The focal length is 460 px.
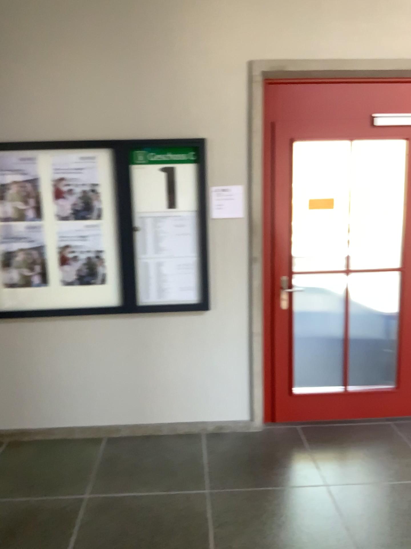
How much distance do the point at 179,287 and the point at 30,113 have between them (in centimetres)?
146

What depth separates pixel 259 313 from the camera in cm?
321

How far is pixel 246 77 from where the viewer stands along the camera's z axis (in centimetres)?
293

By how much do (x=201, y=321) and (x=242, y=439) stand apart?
2.77ft

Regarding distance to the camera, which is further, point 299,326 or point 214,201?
point 299,326

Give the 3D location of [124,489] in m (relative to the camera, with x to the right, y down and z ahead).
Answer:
(-0.46, 1.25, 2.62)

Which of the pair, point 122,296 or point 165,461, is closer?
point 165,461

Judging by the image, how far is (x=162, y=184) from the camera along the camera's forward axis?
9.84 ft

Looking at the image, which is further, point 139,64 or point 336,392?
point 336,392

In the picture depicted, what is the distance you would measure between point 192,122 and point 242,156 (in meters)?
0.38

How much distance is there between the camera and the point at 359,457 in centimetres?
288

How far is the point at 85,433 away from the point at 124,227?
1.45 metres

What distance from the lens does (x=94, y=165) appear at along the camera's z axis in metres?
2.96

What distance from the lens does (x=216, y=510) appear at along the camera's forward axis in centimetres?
243

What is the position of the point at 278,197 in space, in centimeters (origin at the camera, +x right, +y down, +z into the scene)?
(50, -48, 312)

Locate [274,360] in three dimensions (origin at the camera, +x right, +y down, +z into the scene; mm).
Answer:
(496, 655, 3295)

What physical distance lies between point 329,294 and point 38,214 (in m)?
2.03

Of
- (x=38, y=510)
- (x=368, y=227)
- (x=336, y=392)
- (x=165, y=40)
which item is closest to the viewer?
(x=38, y=510)

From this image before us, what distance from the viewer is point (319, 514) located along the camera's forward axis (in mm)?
2387

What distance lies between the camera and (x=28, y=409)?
3201 millimetres

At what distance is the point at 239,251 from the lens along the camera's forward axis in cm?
310

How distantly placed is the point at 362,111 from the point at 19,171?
2.27m

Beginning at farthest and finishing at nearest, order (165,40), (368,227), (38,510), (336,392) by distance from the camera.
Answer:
(336,392) > (368,227) > (165,40) > (38,510)
